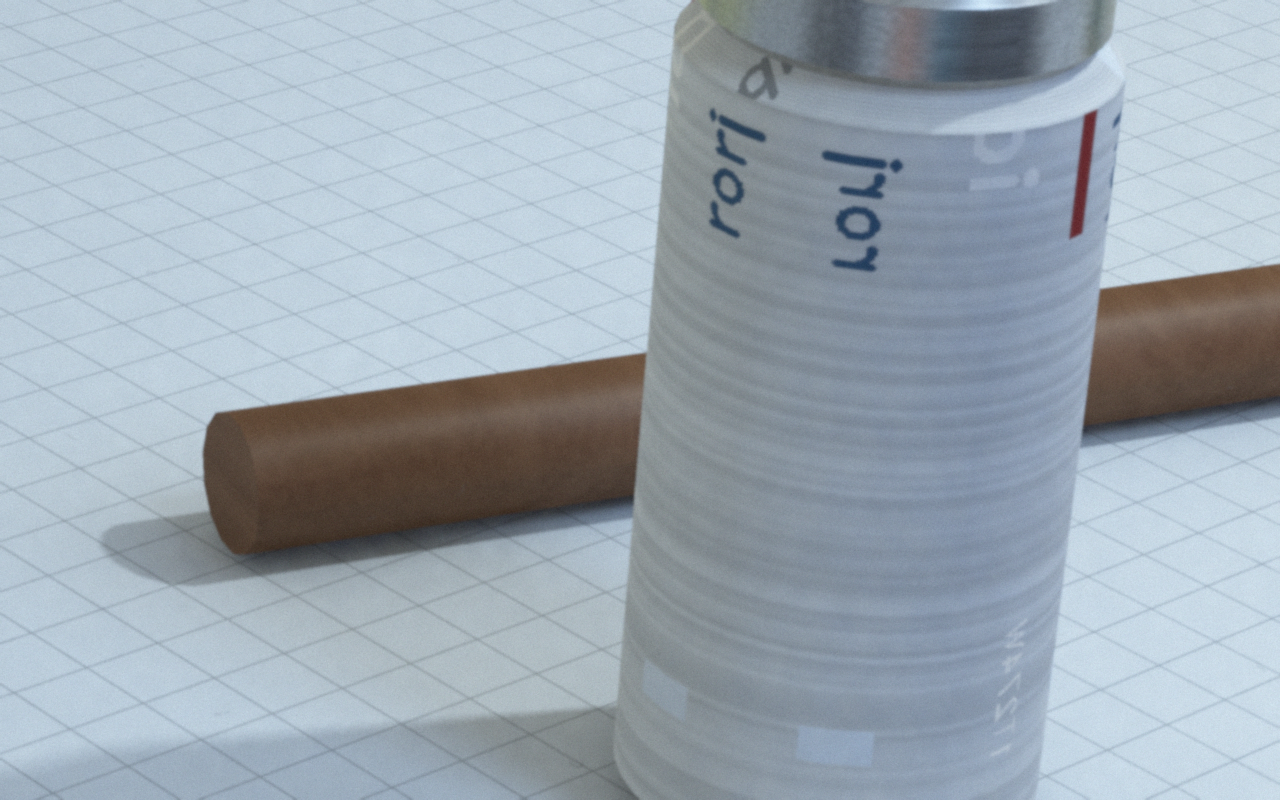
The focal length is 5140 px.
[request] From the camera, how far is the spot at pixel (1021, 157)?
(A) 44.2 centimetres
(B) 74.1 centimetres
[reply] (B)
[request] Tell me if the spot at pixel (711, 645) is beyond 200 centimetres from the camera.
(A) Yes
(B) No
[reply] (B)
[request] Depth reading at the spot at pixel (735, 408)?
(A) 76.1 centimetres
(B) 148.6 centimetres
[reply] (A)
